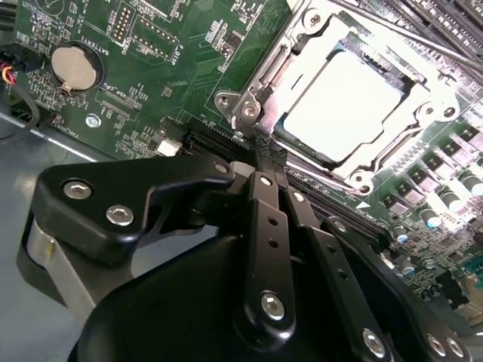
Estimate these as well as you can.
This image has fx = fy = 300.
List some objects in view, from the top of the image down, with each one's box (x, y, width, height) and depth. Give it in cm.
green motherboard: [16, 0, 467, 293], 13.7 cm
silver screw: [218, 96, 11, 13], 14.7 cm
silver screw: [85, 113, 17, 15], 15.4 cm
cylindrical capacitor: [462, 175, 21, 21], 15.6 cm
silver screw: [63, 181, 29, 19], 7.2 cm
cylindrical capacitor: [441, 192, 24, 21], 16.5 cm
silver screw: [106, 205, 28, 21], 7.1 cm
cylindrical capacitor: [420, 208, 22, 21], 17.0 cm
cylindrical capacitor: [392, 225, 16, 19], 18.2 cm
cylindrical capacitor: [397, 257, 18, 19], 19.7 cm
cylindrical capacitor: [429, 284, 12, 14], 21.3 cm
cylindrical capacitor: [420, 290, 12, 12], 21.8 cm
silver screw: [261, 293, 24, 28], 6.3 cm
silver screw: [362, 328, 24, 30], 6.3 cm
silver screw: [426, 334, 20, 23], 7.4 cm
silver screw: [446, 338, 18, 20], 7.7 cm

